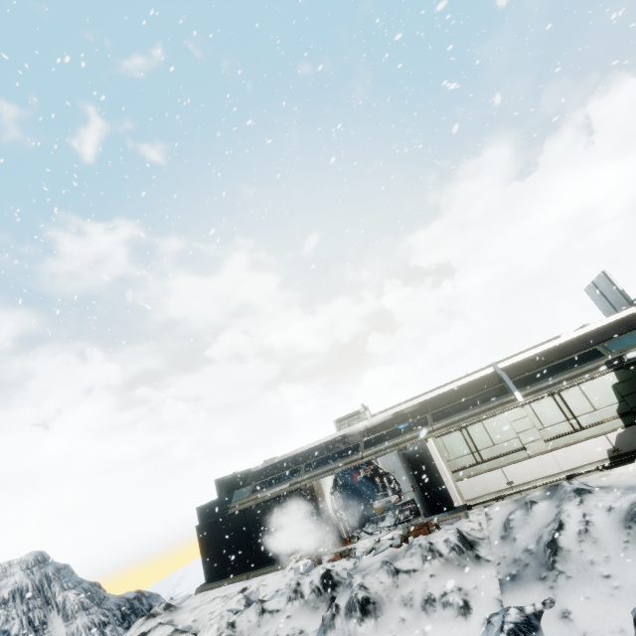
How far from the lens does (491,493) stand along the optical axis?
482 inches

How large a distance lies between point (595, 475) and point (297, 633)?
1101 centimetres

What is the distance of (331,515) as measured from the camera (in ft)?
47.3

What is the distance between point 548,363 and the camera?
14055 mm

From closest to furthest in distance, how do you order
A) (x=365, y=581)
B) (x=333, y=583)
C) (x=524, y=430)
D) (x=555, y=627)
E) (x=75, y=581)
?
(x=555, y=627), (x=365, y=581), (x=333, y=583), (x=524, y=430), (x=75, y=581)

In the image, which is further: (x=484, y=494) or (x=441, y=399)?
(x=441, y=399)

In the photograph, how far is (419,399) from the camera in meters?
17.0

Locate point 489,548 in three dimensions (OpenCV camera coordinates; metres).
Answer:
(5.34, 7.17, 9.91)

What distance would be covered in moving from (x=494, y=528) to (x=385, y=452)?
4906 mm

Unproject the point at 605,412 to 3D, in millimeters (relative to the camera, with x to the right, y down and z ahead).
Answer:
(10171, 3355, 11242)

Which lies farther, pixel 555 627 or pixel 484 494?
pixel 484 494

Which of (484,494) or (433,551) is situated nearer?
(433,551)

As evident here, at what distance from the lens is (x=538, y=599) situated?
7.36 meters

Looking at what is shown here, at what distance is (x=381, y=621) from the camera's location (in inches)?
345

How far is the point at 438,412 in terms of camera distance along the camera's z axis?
67.1 ft

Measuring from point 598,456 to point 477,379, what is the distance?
534cm

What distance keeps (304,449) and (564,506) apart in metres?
13.2

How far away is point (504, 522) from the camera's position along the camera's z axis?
10.6 metres

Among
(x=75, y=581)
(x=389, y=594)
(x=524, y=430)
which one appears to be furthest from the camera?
(x=75, y=581)

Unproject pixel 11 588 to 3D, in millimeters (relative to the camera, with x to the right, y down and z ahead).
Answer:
(-13881, 12261, 14398)

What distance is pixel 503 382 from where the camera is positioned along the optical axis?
14.6 metres

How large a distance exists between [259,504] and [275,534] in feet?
5.18

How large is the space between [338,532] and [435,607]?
7.04 m
